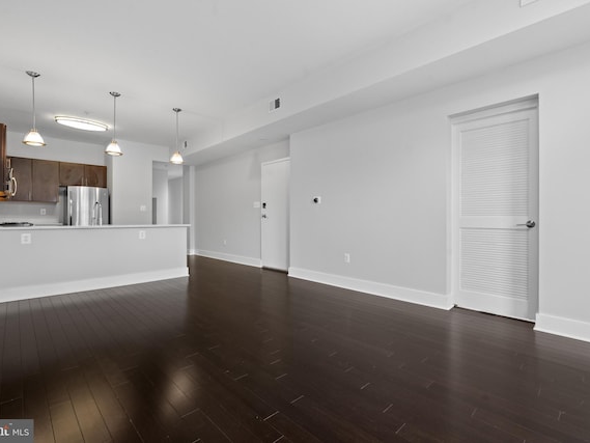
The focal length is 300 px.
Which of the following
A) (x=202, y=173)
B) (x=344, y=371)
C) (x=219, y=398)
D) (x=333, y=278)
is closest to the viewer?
(x=219, y=398)

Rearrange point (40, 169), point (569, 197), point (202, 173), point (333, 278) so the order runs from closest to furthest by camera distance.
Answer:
point (569, 197) → point (333, 278) → point (40, 169) → point (202, 173)

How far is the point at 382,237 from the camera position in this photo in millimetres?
4166

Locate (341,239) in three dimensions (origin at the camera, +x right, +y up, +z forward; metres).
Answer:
(0.72, -0.27, 4.68)

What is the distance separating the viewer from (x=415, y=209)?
3836 mm

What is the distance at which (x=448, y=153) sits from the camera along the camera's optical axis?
3.59 meters

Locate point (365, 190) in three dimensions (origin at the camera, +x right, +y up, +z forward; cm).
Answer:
(101, 45, 436)

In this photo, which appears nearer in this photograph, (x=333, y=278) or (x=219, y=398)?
(x=219, y=398)

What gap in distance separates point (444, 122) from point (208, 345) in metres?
3.45

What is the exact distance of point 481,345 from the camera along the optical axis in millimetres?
2563

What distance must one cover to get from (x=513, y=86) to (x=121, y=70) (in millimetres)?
4529

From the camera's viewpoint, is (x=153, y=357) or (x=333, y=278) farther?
(x=333, y=278)

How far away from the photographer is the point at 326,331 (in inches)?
113

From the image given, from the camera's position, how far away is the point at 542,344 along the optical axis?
2.58m

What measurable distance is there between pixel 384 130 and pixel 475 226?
5.50 feet

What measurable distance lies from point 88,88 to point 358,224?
14.4 ft

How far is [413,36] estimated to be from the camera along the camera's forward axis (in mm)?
3123

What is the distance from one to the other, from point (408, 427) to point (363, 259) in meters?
2.92

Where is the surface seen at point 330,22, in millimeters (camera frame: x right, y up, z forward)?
(348, 1964, 3005)

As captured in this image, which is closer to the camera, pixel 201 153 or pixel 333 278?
pixel 333 278

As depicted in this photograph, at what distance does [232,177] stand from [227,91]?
2.82 metres

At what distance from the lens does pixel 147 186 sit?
25.0 ft

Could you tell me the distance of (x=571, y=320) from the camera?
2.76 m
